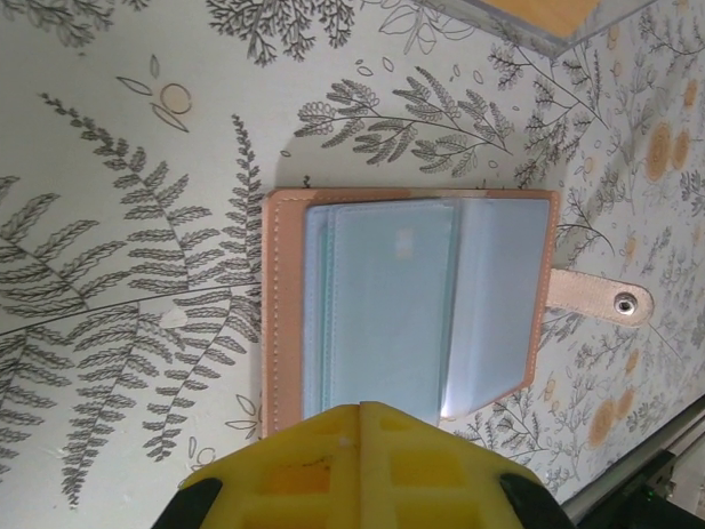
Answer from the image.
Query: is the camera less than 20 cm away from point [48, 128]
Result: Yep
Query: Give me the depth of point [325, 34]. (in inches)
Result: 5.2 in
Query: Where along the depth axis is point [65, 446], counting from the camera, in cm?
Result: 11.3 cm
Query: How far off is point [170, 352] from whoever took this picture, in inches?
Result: 4.9 in
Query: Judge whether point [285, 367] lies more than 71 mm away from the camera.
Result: Yep
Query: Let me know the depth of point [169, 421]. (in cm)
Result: 12.8 cm
